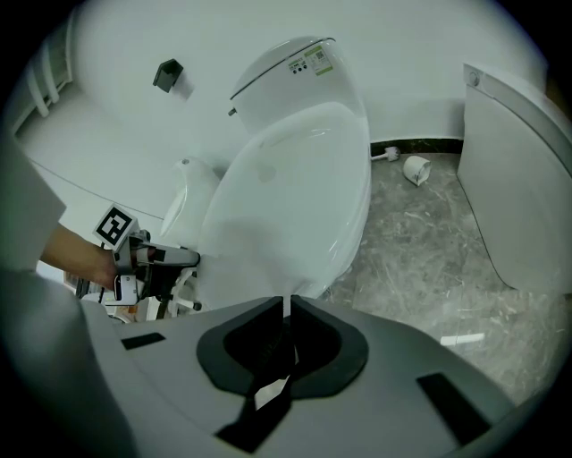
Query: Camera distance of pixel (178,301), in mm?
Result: Around 865 millimeters
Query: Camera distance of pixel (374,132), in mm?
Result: Around 540 millimeters
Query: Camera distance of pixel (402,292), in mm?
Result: Around 371 millimeters
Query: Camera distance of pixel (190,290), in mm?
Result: Around 1026 millimeters
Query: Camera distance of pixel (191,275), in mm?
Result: Around 1084 millimeters
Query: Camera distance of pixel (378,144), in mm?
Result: Around 577 millimeters
